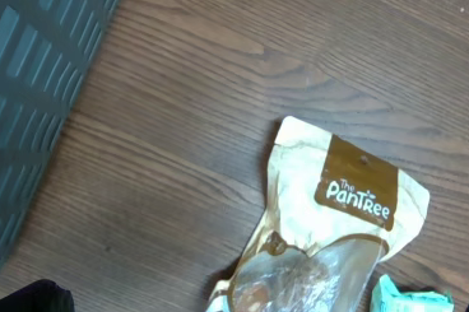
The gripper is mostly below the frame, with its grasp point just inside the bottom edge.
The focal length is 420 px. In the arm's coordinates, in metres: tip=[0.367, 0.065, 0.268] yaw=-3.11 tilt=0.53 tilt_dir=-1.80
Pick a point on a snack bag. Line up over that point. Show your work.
Snack bag: pixel (347, 204)
Going straight down, the gripper lands at: (218, 213)
Gap right in the picture ≈ 0.100 m
Gap up in the picture ≈ 0.011 m
Picture right, in the arm's axes = (cos(yaw), sin(yaw)) = (cos(-3.11), sin(-3.11)) = (-1.000, -0.032)
Picture up, in the arm's axes = (-sin(yaw), cos(yaw)) = (0.032, -1.000)
Move = gap right × picture right + gap up × picture up = 0.100 × (-1.000, -0.032) + 0.011 × (0.032, -1.000) = (-0.100, -0.014) m
Target = tip + move = (0.367, 0.065) + (-0.100, -0.014) = (0.267, 0.051) m
Length of the move = √((-0.100)² + (-0.014)²) = 0.101 m
Already lined up (within 0.02 m)? 0.101 ≥ 0.02, so no
